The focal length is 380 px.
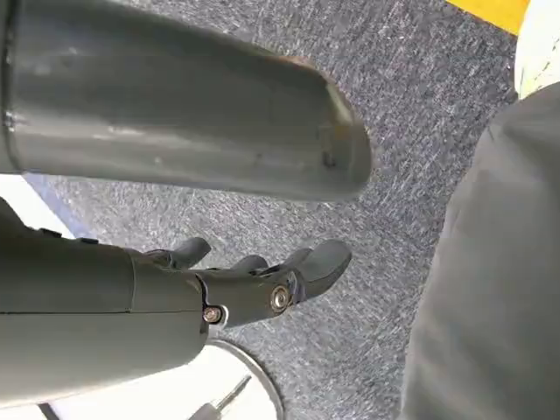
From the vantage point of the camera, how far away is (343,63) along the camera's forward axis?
0.624 m

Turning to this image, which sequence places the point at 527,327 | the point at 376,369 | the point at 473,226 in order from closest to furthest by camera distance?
1. the point at 527,327
2. the point at 473,226
3. the point at 376,369

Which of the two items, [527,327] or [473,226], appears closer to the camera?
[527,327]

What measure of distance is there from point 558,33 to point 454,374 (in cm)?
37.9

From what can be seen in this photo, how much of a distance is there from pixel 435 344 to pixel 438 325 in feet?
0.041

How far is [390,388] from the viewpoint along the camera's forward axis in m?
0.780

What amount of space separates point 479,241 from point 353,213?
421 mm

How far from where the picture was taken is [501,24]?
19.73 inches

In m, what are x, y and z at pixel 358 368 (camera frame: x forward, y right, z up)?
(0.805, 0.161, -0.332)

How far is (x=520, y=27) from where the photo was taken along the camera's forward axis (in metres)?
0.489

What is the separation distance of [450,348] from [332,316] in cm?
58.8

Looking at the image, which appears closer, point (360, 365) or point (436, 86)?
point (436, 86)

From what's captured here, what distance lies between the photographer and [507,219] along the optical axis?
0.282 meters

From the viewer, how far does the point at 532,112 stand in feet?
1.177

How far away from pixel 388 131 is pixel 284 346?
56.3 cm

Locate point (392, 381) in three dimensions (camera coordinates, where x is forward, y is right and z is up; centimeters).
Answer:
(77.1, 22.1, -34.2)

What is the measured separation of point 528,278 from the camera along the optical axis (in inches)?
9.41

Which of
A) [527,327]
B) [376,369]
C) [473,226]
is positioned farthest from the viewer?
[376,369]

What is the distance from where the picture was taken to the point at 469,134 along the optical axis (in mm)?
559

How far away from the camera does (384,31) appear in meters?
0.576

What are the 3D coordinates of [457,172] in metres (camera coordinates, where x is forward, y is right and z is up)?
(0.582, 0.259, 0.055)

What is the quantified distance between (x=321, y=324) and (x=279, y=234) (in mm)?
214
